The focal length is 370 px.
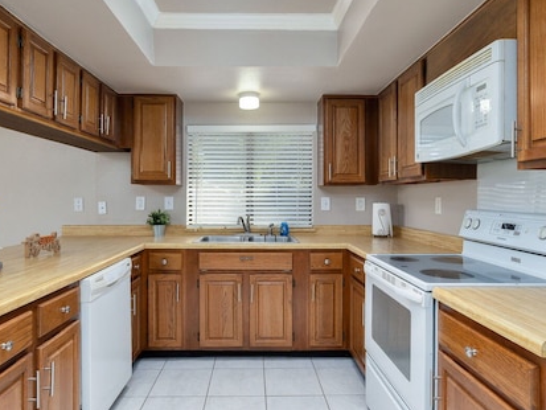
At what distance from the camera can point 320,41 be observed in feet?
8.00

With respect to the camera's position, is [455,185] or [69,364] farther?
[455,185]

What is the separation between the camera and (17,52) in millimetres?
1766

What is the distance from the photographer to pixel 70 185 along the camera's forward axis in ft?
10.6

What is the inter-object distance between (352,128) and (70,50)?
2123 mm

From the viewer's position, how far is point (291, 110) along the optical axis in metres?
3.41

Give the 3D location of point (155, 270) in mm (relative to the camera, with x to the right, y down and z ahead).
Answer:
(-889, 491, 2780)

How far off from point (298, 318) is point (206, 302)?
701mm

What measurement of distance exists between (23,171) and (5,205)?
1.09ft

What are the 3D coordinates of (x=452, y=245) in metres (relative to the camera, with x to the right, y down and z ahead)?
(1.16, 0.26, 2.46)

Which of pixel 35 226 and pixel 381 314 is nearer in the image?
pixel 381 314

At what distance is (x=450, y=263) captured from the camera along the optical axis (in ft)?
6.45

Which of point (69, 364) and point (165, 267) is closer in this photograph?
point (69, 364)

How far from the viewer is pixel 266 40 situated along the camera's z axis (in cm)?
240

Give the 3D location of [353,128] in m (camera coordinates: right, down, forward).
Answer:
(0.67, -0.64, 3.14)

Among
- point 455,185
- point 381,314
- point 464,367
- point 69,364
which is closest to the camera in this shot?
point 464,367

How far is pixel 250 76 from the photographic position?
2.64 meters

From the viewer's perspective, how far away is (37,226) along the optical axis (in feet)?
10.4

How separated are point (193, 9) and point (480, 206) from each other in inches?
81.8

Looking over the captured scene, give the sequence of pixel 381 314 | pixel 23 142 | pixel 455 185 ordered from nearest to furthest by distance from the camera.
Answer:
pixel 381 314, pixel 455 185, pixel 23 142

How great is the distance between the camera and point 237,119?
3.39 m

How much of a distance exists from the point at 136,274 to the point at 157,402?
2.79 ft

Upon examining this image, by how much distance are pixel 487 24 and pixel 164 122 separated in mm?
2326
